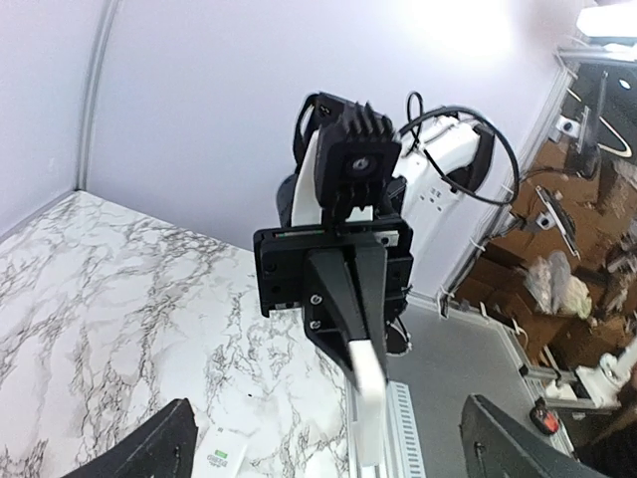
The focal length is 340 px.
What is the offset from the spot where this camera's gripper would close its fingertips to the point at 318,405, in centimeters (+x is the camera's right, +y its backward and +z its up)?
(-1.0, -38.2, -19.0)

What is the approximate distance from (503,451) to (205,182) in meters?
0.775

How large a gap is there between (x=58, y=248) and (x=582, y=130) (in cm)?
113.9

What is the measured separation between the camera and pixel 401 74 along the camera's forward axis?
0.625 metres

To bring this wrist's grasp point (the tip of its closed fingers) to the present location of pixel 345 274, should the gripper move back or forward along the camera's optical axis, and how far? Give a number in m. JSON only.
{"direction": "forward", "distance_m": 0.081}

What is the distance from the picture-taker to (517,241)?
203.6 centimetres

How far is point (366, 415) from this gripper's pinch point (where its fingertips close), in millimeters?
39

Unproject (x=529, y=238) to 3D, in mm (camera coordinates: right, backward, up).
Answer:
(1400, -2020, 53)

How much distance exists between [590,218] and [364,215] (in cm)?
277.9

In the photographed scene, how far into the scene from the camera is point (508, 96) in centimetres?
63.0

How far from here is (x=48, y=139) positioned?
1.773 feet

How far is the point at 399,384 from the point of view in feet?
1.865

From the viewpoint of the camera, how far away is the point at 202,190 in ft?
2.461

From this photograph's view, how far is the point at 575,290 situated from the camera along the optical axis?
1724mm

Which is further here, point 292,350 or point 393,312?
point 292,350

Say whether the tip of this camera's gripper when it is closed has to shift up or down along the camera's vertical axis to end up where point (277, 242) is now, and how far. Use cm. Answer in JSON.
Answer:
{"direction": "up", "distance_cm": 5.5}

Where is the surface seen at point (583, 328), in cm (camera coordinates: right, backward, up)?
(222.6, -224.5, -70.4)

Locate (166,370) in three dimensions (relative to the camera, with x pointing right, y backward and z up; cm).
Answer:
(-22.6, -42.1, -17.8)

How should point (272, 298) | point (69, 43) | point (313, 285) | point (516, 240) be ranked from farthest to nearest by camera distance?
1. point (516, 240)
2. point (69, 43)
3. point (272, 298)
4. point (313, 285)

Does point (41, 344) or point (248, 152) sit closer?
point (41, 344)

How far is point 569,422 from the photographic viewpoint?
0.644 meters

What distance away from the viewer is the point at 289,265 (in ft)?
0.626

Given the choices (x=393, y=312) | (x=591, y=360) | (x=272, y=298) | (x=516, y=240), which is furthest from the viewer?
(x=591, y=360)

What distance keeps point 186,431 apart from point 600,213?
3004 millimetres

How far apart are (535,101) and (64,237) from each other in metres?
1.070

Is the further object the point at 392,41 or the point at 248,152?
the point at 248,152

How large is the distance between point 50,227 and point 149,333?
354 millimetres
